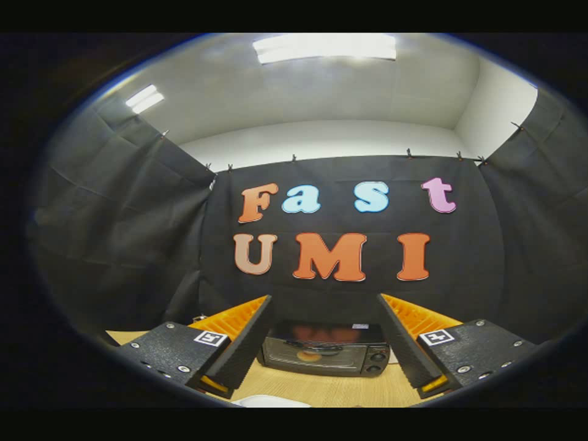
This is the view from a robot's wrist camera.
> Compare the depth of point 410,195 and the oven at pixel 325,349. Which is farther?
point 410,195
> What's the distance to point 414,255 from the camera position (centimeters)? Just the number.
83
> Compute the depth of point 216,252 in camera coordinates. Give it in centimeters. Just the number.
121
